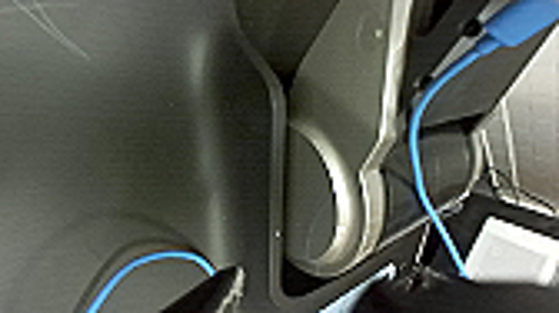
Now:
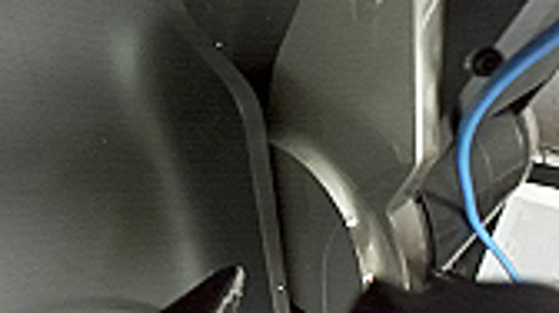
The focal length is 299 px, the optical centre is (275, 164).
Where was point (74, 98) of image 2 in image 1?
[160, 74]
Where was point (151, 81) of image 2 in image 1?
[211, 71]
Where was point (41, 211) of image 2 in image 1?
[126, 146]
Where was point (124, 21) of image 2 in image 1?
[199, 28]
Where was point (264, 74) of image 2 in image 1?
[283, 81]
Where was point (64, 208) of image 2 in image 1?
[140, 147]
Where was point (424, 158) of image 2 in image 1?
[385, 138]
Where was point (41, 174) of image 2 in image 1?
[131, 121]
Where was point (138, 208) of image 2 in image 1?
[186, 158]
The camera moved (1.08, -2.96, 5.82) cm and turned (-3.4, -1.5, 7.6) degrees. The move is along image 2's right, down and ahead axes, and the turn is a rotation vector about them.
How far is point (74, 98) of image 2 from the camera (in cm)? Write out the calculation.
In image 1: (160, 74)
Lens distortion: small
Without the rotation = (160, 74) rotated by (3.4, 1.5, -7.6) degrees = (155, 71)
Shift in x = 155 - 74 = 81 px
Pixels from centre = 155 - 275 = -120 px
Depth = (focal length × move right - pixels from centre × move ahead) / shift = (299 × 1.08 - (-120) × 5.82) / 81 = (322.92 - (-698.4)) / 81 = 1021.32 / 81 = 12.6 cm
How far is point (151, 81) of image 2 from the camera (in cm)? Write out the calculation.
In image 1: (211, 71)
Lens distortion: small
Without the rotation = (211, 71) rotated by (3.4, 1.5, -7.6) degrees = (205, 61)
Shift in x = 205 - 151 = 54 px
Pixels from centre = 205 - 275 = -70 px
Depth = (focal length × move right - pixels from centre × move ahead) / shift = (299 × 1.08 - (-70) × 5.82) / 54 = (322.92 - (-407.4)) / 54 = 730.32 / 54 = 13.5 cm
